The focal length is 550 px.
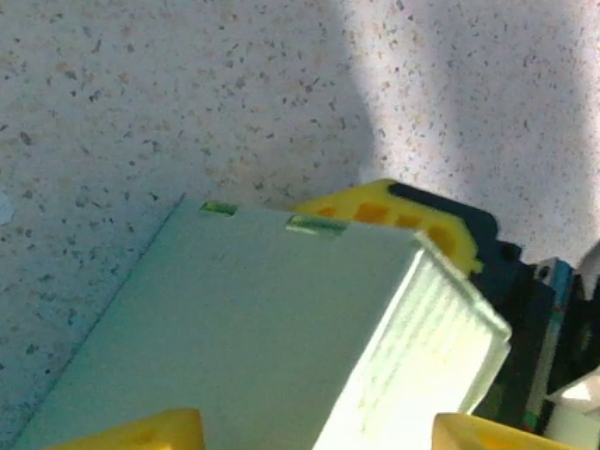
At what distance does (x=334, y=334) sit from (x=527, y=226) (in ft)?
0.802

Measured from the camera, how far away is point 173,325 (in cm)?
13.7

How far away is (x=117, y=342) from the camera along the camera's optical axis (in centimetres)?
15.0

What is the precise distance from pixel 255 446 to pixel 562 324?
0.359ft

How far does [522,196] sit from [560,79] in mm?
72

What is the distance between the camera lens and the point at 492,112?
10.76 inches

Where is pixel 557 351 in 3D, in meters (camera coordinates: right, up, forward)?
(0.077, -0.038, 0.161)

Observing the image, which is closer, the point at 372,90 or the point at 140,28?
the point at 140,28

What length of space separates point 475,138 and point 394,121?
59mm

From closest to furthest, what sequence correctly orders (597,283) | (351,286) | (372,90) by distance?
1. (351,286)
2. (597,283)
3. (372,90)

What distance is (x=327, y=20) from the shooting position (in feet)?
0.662

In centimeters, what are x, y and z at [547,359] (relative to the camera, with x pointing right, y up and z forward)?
(7.6, -4.1, 16.5)

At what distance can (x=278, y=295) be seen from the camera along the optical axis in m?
0.116

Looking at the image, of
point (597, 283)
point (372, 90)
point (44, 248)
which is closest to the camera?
point (597, 283)

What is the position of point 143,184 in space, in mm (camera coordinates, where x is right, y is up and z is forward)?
(-48, 12, 168)

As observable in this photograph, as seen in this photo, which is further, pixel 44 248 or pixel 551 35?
pixel 551 35

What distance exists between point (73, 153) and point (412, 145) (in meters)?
0.143

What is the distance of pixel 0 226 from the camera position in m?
0.145

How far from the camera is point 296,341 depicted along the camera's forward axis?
10.6 centimetres

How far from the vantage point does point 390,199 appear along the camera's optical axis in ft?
0.594

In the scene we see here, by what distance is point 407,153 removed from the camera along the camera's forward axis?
23.9cm

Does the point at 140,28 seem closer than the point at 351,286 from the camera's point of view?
No

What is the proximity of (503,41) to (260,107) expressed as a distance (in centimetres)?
14.9
